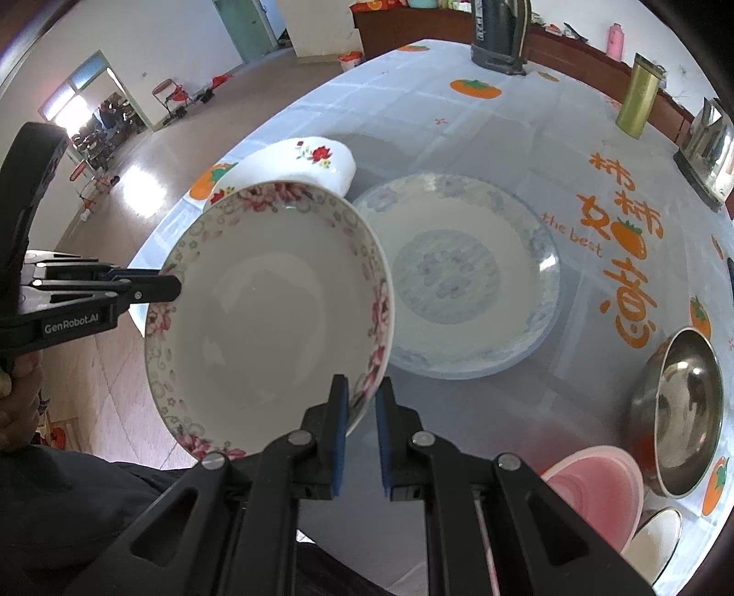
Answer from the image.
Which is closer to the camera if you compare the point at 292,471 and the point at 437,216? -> The point at 292,471.
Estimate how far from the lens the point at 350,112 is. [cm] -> ~34.3cm.
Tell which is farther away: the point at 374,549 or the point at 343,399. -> The point at 374,549.
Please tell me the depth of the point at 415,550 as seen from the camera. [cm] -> ~14.0cm.
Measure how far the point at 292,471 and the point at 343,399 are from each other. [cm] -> ~4.1cm.
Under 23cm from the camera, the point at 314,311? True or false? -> True.
